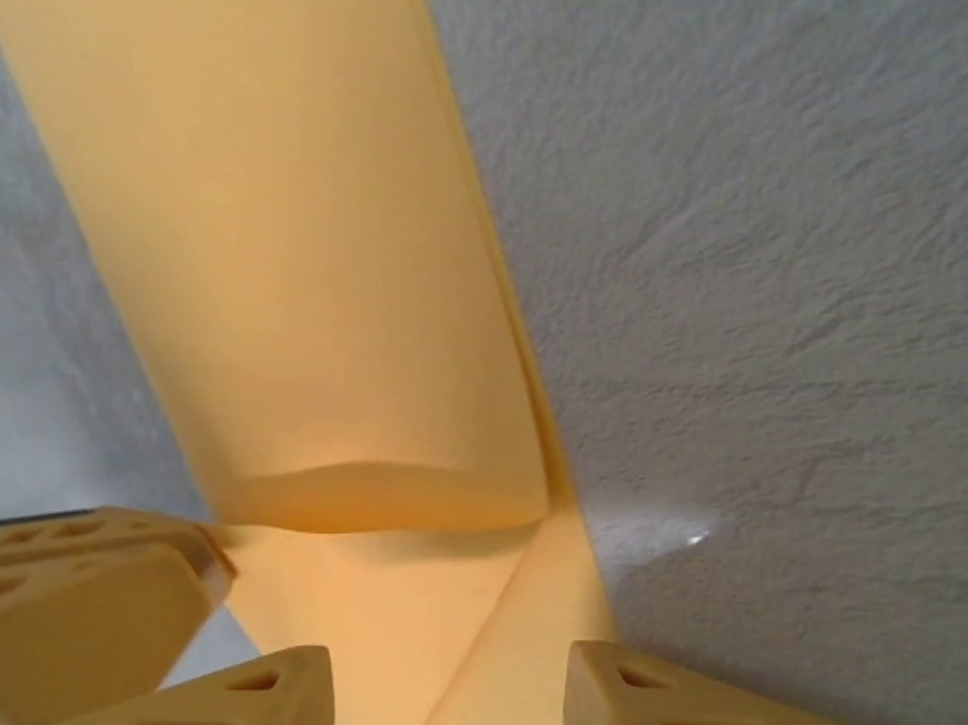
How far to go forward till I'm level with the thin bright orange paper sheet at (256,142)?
About 3.8cm, forward only.
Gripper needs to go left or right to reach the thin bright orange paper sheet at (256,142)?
Going by the photo, left.
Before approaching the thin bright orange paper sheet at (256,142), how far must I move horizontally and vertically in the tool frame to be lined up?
It's 2.8cm left and 6.1cm up in the gripper's frame.
